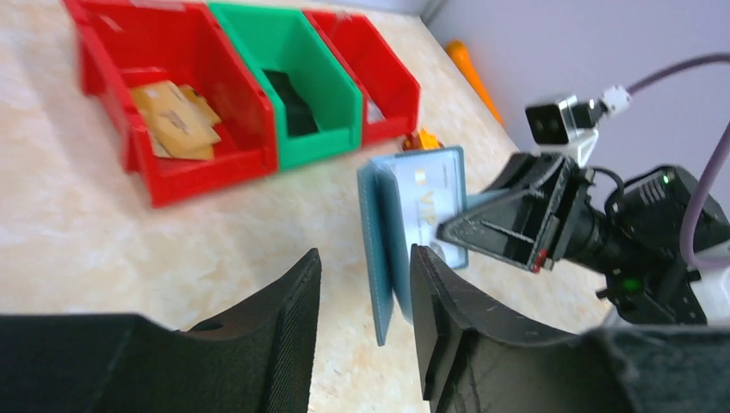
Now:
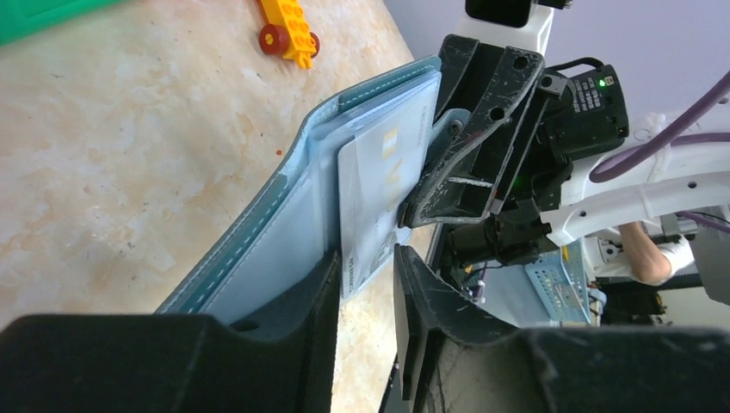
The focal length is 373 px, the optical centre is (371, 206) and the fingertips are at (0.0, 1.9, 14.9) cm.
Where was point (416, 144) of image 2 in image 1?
[443, 186]
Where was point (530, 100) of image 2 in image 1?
[562, 183]
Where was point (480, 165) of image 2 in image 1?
[528, 228]
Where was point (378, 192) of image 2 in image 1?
[414, 204]
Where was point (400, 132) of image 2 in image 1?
[427, 173]
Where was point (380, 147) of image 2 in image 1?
[413, 177]
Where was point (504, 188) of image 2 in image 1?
[551, 249]
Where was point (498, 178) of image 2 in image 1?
[539, 238]
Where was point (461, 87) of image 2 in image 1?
[514, 177]
